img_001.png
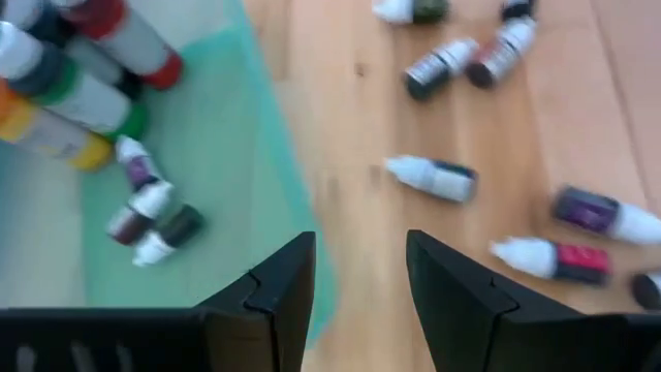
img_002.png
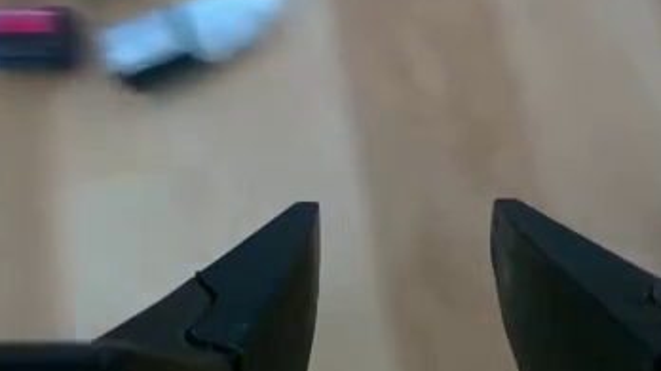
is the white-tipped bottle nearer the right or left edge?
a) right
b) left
b)
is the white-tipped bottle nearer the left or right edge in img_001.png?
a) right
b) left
a)
